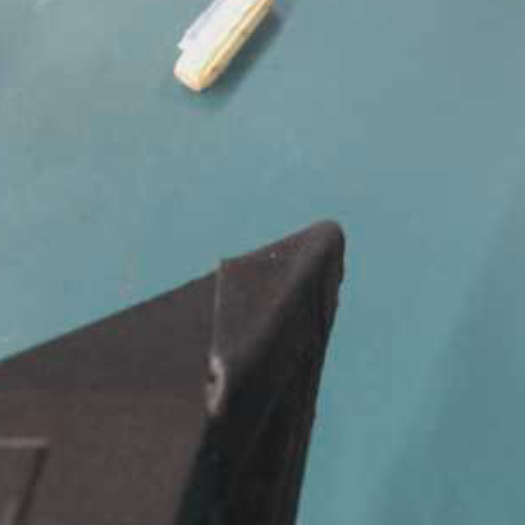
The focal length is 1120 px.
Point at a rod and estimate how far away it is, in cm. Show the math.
Pixel: (223, 35)
Endpoints: (199, 15), (241, 48)
Size in pixels = √((241 - 199)² + (48 - 15)²) = 53 px
Physical size ≈ 1.0 cm
Depth = focal length · physical size / size in pixels = 1120 · 1.0 / 53 = 21.1 cm
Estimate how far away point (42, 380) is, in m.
0.08
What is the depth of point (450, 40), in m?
0.22
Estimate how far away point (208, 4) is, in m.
0.21
